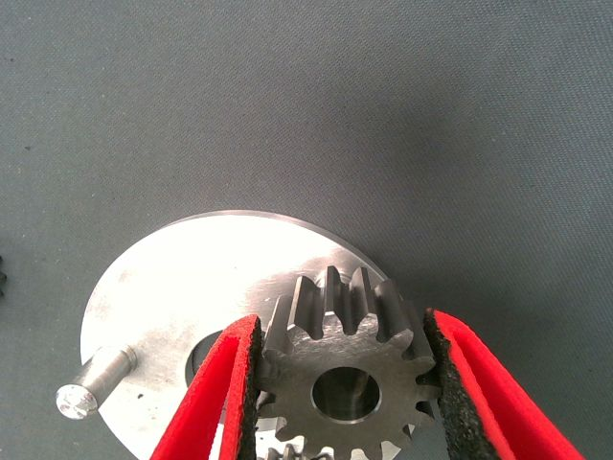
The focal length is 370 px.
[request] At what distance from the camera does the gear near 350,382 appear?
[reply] 89 millimeters, roughly.
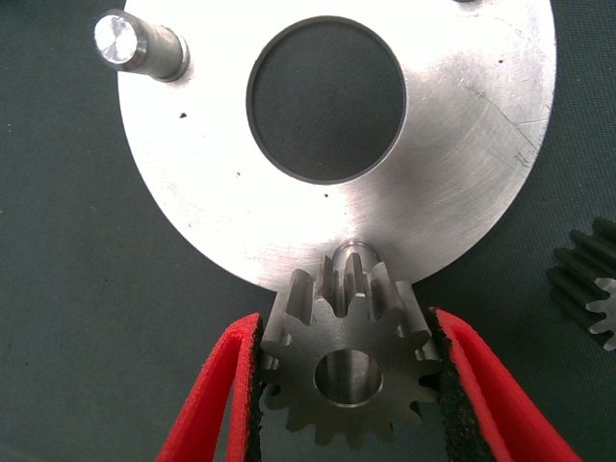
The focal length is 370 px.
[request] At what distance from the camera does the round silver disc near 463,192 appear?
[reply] 121 millimeters, roughly.
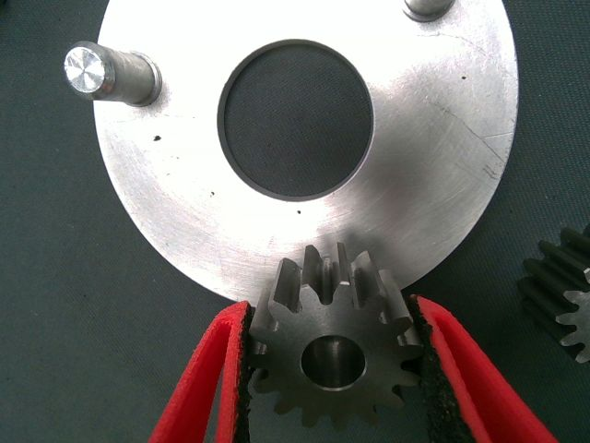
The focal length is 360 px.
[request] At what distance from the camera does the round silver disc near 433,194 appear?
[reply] 116 millimeters, roughly.
